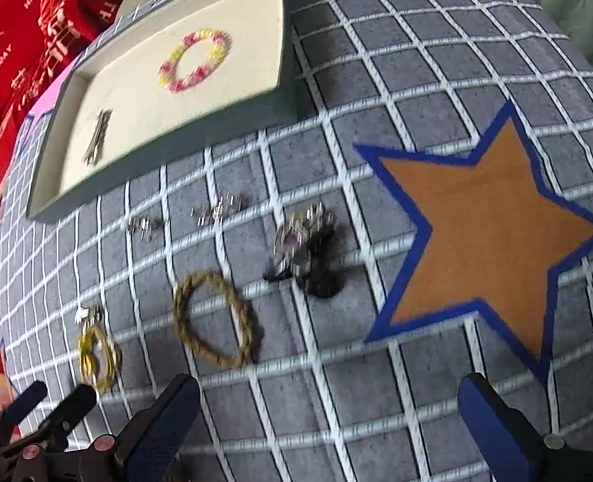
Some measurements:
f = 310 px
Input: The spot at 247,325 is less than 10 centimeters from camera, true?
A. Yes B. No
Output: B
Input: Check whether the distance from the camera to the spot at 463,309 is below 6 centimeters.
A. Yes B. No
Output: B
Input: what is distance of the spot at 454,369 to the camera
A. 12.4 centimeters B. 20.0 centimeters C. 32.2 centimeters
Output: A
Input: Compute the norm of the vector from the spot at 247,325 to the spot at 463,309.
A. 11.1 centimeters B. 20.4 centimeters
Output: A
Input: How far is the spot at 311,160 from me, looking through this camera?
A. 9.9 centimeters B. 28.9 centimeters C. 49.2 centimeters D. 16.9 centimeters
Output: D
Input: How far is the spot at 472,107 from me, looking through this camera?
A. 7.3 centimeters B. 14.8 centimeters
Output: B
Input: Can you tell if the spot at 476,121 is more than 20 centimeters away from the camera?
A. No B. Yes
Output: A
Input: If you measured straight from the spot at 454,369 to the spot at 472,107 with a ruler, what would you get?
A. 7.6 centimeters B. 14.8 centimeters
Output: B
